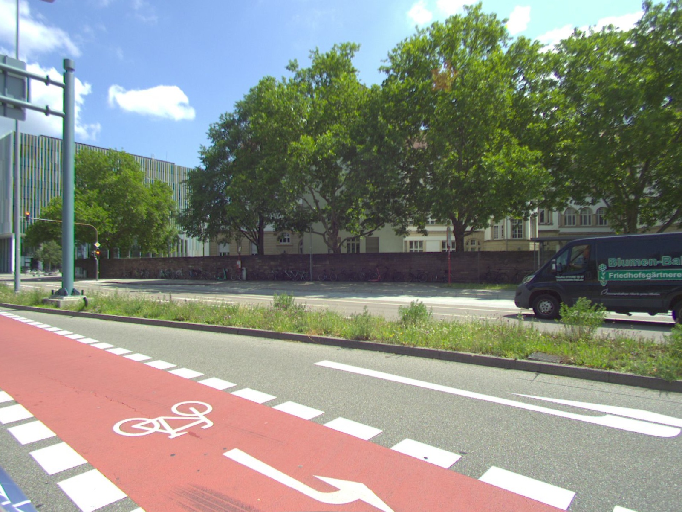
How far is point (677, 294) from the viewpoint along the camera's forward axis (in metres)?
9.95

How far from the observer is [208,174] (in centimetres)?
3635

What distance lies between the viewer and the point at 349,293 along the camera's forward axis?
24.6 m

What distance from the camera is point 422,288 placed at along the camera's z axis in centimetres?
2556

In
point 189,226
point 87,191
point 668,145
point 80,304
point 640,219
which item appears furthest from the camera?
point 87,191

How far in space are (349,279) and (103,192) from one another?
37.3 metres

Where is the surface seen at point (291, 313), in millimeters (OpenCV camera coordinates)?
(-1156, 1302, 9813)

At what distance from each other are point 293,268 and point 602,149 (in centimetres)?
2300

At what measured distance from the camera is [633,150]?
26944 millimetres

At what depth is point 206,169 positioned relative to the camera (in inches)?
1446

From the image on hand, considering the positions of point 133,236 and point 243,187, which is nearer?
point 243,187

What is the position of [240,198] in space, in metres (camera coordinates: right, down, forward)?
(-7.19, -3.99, 29.94)

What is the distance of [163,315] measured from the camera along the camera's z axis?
996 cm

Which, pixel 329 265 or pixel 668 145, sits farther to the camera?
pixel 329 265

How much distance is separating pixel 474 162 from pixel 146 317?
85.3ft

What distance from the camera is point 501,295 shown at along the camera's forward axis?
19.3 metres

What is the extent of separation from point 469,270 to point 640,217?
13893 mm

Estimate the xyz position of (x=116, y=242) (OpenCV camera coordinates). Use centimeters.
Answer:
(-2803, -162, 5199)

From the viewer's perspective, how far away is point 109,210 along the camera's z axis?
47.6m

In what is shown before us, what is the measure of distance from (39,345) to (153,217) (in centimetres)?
4705

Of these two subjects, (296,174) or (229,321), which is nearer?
(229,321)

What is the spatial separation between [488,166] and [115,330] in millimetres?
20030

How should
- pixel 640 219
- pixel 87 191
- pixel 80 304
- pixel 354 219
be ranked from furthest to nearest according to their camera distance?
pixel 87 191
pixel 354 219
pixel 640 219
pixel 80 304
